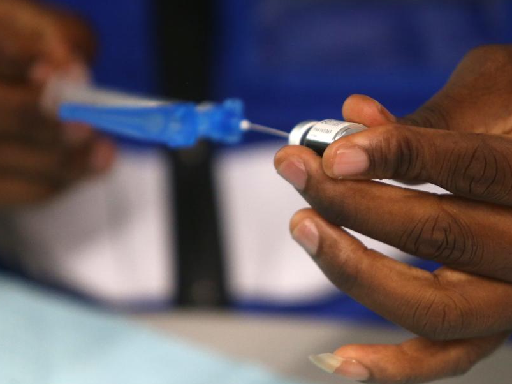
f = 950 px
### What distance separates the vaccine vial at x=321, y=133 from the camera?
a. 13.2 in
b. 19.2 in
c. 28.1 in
a

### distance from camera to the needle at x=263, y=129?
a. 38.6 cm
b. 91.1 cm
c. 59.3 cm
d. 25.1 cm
a

